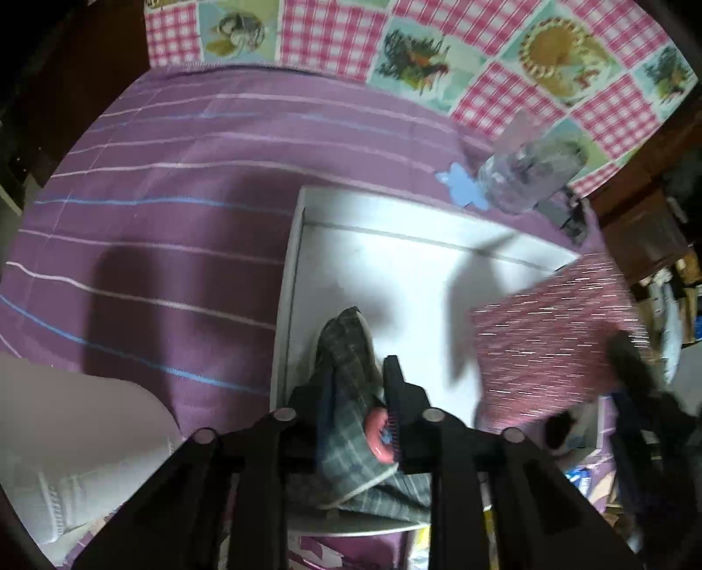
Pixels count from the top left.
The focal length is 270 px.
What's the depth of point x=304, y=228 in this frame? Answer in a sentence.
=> Relative to the camera, point x=304, y=228 sits at a depth of 18.2 cm.
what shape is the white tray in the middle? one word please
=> rectangular
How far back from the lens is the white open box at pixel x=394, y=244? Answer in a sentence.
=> The white open box at pixel x=394, y=244 lies at roughly 19.4 cm from the camera.
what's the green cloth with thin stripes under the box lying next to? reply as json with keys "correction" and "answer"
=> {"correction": "the striped cloth is purple, not green", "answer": "a checkered cloth with food pictures on it"}
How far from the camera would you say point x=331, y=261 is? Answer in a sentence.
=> The z-distance from the camera to point x=331, y=261 is 17.9 cm.
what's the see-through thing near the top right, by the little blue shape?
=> a clear cup or glass
